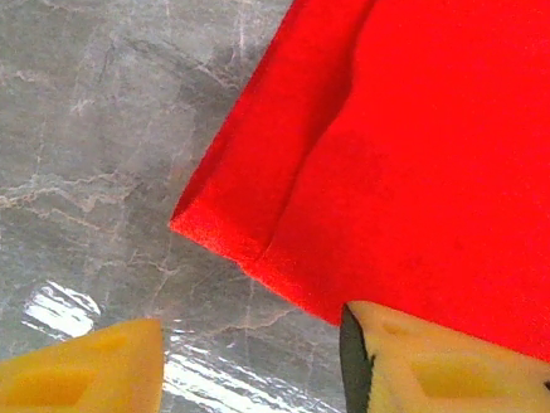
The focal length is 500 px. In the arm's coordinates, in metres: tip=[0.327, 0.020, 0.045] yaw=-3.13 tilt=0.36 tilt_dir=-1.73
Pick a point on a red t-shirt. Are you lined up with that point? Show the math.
Red t-shirt: pixel (453, 95)
Spot straight below the gripper: (244, 273)
Gap right in the image ~ 0.054 m
Gap up in the image ~ 0.043 m
Image right, in the arm's axes = (cos(yaw), sin(yaw)) = (cos(-3.13), sin(-3.13)) = (-1.000, -0.012)
Image up, in the arm's axes = (-sin(yaw), cos(yaw)) = (0.012, -1.000)
Move = gap right * image right + gap up * image up = 0.054 * (-1.000, -0.012) + 0.043 * (0.012, -1.000) = (-0.053, -0.044) m
Target = tip + move = (0.327, 0.020) + (-0.053, -0.044) = (0.274, -0.024) m
Length of the move = sqrt((-0.053)**2 + (-0.044)**2) = 0.069 m
Lined up (within 0.02 m)? 0.069 >= 0.02, so no
